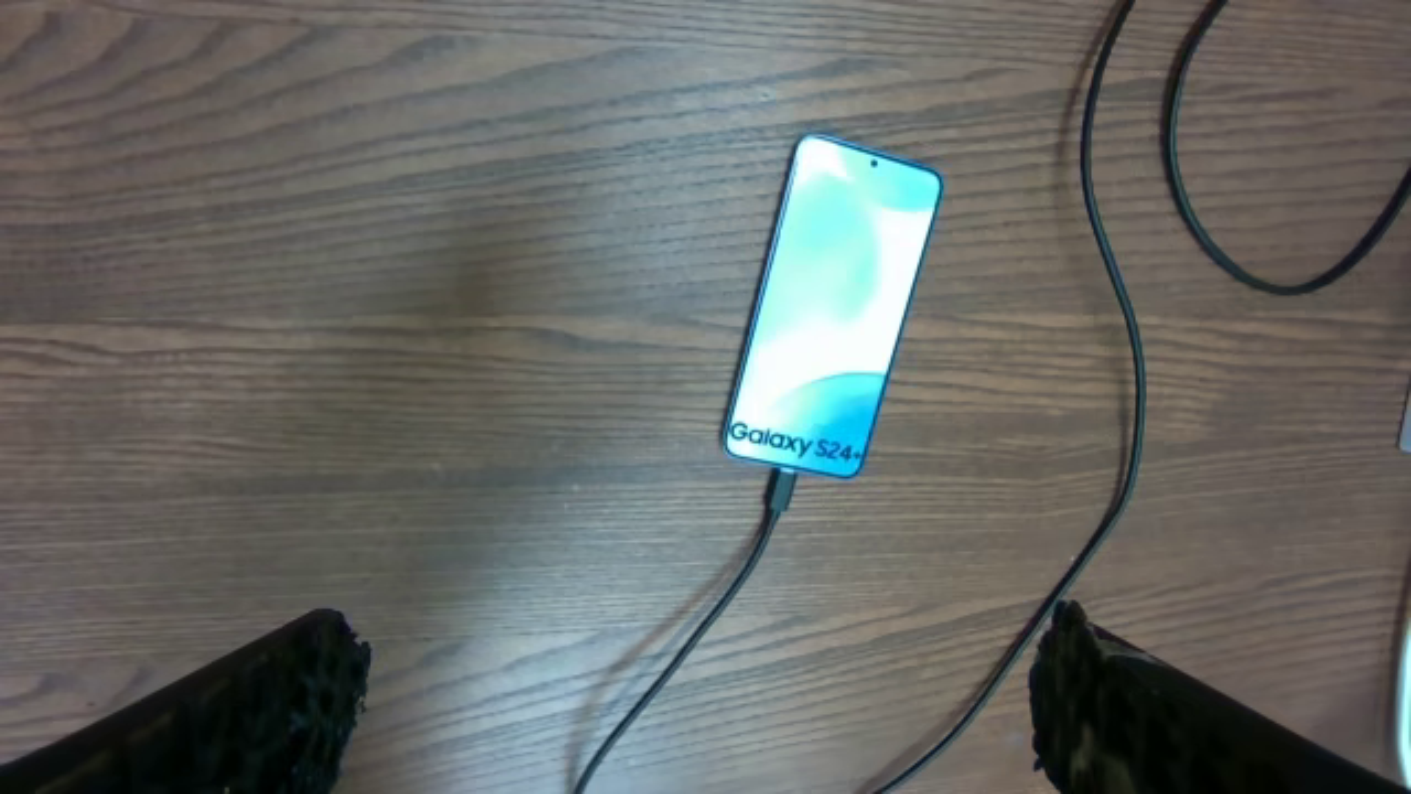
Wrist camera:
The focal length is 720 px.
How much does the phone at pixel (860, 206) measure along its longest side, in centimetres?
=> 15.8 centimetres.
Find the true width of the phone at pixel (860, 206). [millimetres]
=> 74 millimetres.
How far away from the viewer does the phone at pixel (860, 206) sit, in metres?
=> 0.340 metres.
